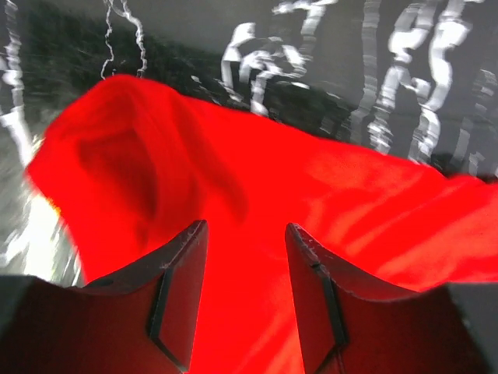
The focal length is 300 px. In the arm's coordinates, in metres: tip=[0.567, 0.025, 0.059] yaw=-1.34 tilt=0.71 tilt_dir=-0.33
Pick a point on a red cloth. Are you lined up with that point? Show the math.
Red cloth: at (141, 160)
Going straight down, the gripper lands at: (227, 212)
Error right in the image ≈ -0.044 m
Error up in the image ≈ 0.032 m
Image right, in the arm's axes = (cos(yaw), sin(yaw)) = (cos(-1.34), sin(-1.34)) = (0.229, -0.973)
Image up, in the arm's axes = (-sin(yaw), cos(yaw)) = (0.973, 0.229)
Move = error right * image right + error up * image up = -0.044 * (0.229, -0.973) + 0.032 * (0.973, 0.229) = (0.021, 0.050) m
Goal = tip + move = (0.567, 0.025) + (0.021, 0.050) = (0.588, 0.075) m
Length of the move = sqrt(0.021^2 + 0.050^2) = 0.054 m
Lined up (within 0.02 m)? 0.054 >= 0.02, so no
